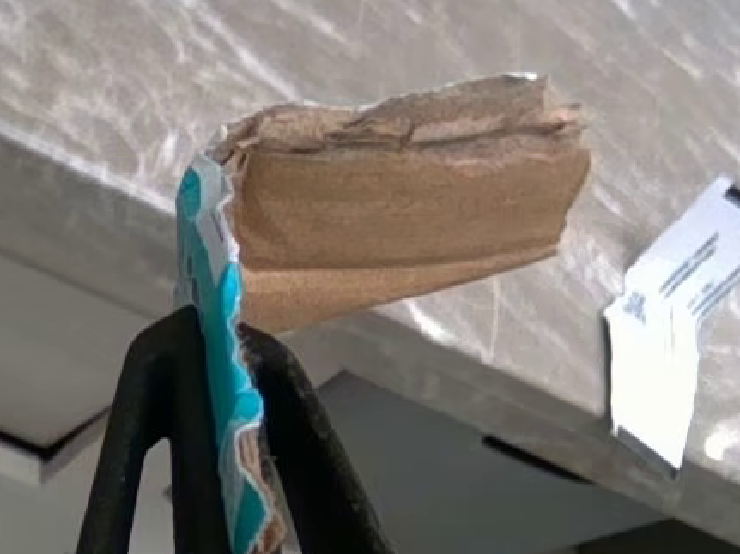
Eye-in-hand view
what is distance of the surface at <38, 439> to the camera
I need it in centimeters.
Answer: 59.6 cm.
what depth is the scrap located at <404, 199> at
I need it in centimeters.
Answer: 13.7 cm.
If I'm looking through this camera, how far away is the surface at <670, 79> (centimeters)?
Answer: 54.6 cm.
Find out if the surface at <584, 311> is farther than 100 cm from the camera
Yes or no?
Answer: No.
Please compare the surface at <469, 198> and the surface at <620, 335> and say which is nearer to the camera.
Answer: The surface at <469, 198>.
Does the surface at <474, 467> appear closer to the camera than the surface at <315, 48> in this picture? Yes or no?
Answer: No.
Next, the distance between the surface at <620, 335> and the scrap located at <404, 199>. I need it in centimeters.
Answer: 30.8 cm.
